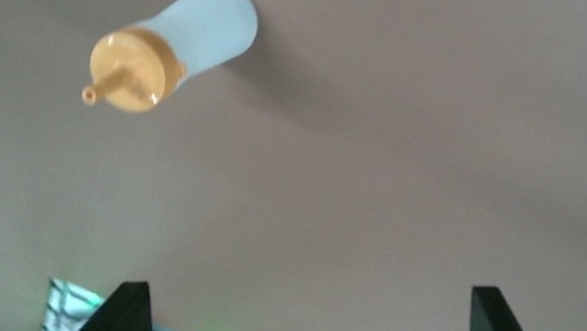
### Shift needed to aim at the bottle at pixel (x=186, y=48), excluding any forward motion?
Left 0.101 m; up 0.069 m.

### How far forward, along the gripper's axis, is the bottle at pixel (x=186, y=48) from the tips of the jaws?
Roughly 0.223 m.

